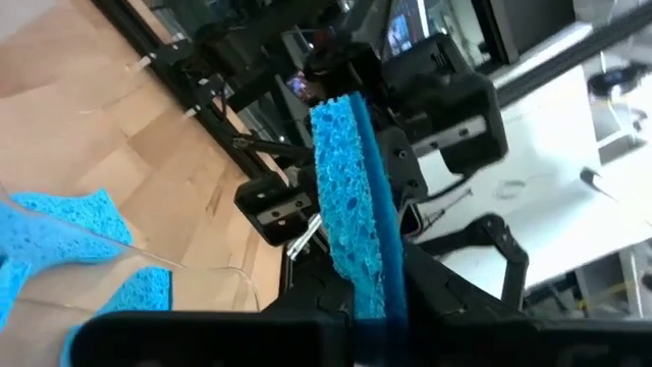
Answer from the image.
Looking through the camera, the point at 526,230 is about 297cm away.
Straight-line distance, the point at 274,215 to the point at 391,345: 19cm.
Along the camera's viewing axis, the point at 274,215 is 25cm out.
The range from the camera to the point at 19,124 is 31cm.
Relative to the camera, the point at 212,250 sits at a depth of 48cm.
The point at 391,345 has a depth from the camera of 7cm.
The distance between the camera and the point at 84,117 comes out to 39cm.
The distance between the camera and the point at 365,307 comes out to 7cm.
